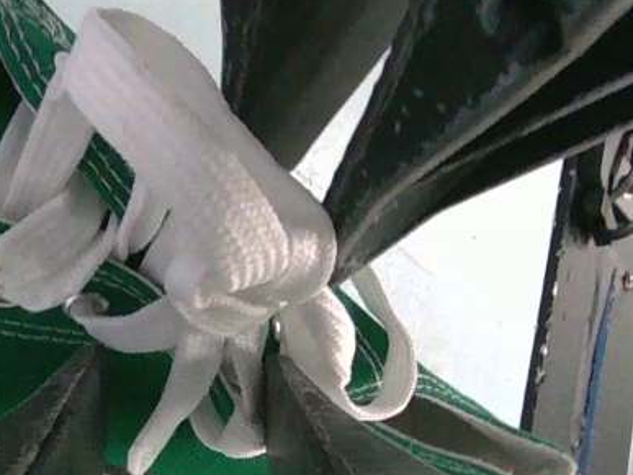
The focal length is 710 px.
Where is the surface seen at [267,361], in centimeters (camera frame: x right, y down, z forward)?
(-1.0, 2.5, 14.1)

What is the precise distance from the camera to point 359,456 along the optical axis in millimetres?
96

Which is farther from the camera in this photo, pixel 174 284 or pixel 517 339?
pixel 517 339

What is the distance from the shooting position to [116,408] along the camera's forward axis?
0.148m

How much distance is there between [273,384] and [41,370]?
0.158 feet

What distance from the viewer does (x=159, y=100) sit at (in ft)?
0.313

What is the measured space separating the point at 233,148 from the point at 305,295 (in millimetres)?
28

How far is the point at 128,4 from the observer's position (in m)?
0.198

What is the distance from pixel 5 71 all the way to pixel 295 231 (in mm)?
63

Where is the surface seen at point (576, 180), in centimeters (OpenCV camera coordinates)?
(13.8, -3.0, 41.5)

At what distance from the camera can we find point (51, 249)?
119mm

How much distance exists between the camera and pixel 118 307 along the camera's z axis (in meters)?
0.136

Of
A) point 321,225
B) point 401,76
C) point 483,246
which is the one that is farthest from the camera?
point 483,246

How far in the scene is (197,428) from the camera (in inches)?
5.84

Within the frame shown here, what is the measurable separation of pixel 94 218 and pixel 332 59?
51mm

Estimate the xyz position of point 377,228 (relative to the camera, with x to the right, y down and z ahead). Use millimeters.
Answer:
(10, -1, 123)

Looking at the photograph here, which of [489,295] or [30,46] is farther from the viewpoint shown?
[489,295]

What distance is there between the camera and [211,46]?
0.221m

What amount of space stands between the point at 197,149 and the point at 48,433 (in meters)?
0.050

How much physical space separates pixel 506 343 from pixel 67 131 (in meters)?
0.274

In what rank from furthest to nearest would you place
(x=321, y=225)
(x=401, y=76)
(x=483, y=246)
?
(x=483, y=246) → (x=321, y=225) → (x=401, y=76)

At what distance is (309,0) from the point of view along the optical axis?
108 mm

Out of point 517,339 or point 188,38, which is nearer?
point 188,38
